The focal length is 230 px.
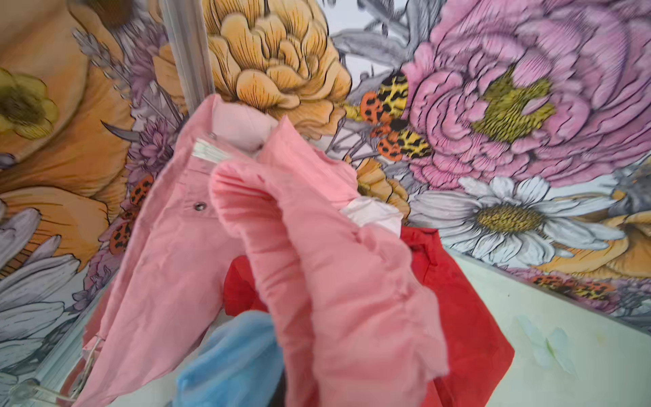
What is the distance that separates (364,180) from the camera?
0.495m

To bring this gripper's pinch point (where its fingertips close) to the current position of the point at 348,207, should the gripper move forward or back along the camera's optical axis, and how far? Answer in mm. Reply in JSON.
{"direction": "forward", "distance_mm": 310}

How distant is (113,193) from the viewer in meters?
0.347

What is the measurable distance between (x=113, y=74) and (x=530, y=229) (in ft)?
2.370

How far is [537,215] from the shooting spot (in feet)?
1.374

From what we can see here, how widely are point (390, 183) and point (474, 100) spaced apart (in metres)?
0.197

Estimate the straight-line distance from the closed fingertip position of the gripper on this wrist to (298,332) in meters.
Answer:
0.050

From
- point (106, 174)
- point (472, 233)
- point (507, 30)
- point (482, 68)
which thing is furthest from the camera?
point (472, 233)

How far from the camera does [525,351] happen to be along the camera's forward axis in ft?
1.451

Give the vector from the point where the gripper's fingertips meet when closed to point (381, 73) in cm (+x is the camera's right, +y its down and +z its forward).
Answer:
(9.5, -22.0, 24.1)

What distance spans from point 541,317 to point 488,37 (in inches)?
21.53

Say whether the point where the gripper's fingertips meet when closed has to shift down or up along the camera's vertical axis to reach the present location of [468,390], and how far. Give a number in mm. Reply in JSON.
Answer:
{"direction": "down", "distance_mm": 238}

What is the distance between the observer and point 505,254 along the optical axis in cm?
51.7

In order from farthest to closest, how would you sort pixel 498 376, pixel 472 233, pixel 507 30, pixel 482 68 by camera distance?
pixel 472 233 → pixel 498 376 → pixel 482 68 → pixel 507 30

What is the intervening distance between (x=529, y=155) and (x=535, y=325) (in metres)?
0.358

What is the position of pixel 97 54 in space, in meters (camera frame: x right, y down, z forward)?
(-0.254, -0.153, 0.263)

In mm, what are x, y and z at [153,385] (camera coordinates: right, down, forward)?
(-224, 242, 313)

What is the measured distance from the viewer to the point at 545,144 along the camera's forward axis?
0.333m

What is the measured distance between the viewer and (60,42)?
0.229 meters

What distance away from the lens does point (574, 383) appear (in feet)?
1.409

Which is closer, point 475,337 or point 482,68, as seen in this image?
point 482,68

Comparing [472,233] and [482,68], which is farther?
[472,233]

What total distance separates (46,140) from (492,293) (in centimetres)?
76.3

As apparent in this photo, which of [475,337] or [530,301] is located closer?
[475,337]

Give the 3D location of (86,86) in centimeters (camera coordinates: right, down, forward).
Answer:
(-26.7, -11.9, 26.4)

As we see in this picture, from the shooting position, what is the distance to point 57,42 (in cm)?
22.6

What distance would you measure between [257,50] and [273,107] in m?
0.091
